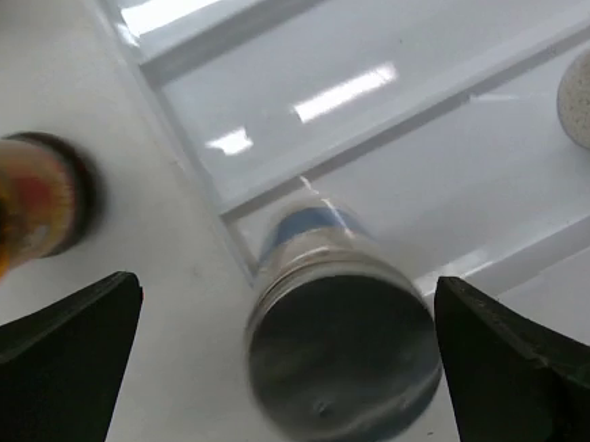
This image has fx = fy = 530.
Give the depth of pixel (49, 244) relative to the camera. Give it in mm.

242 millimeters.

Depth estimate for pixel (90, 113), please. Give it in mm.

293 millimeters.

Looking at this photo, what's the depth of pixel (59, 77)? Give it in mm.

290 millimeters.

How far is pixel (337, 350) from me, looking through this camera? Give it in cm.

15 centimeters.

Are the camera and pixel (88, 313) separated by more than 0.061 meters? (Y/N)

Y.

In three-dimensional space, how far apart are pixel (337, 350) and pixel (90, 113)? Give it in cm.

21 centimeters.

